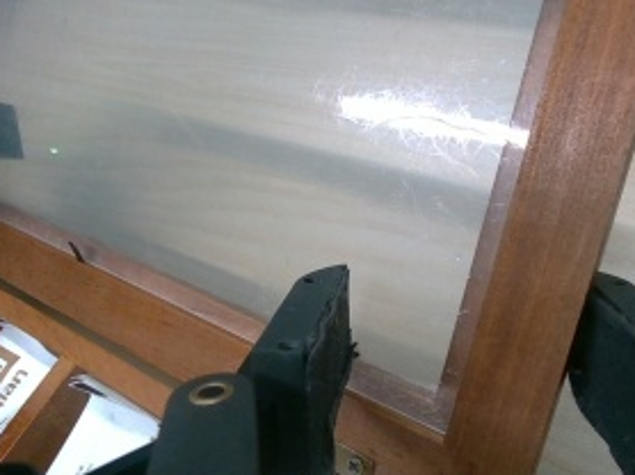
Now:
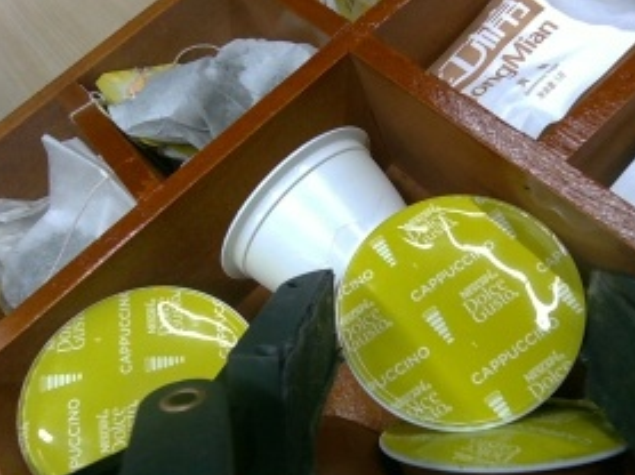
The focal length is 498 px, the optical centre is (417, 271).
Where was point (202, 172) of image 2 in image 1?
out of view
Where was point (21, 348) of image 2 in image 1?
out of view
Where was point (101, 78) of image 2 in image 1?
out of view
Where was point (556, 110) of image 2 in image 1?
out of view
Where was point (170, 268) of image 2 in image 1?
out of view
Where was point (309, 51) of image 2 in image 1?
out of view
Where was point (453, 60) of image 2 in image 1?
out of view
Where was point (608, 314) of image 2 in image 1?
on the gripper
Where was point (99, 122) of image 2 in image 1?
out of view
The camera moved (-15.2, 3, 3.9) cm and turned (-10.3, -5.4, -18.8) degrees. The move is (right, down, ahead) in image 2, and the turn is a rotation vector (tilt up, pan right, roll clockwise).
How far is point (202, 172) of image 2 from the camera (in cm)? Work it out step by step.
In image 1: out of view, so can't triangulate
Depth by eye: about 12.0 cm
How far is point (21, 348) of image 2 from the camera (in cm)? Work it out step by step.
In image 1: out of view, so can't triangulate
Depth by eye: about 11.5 cm
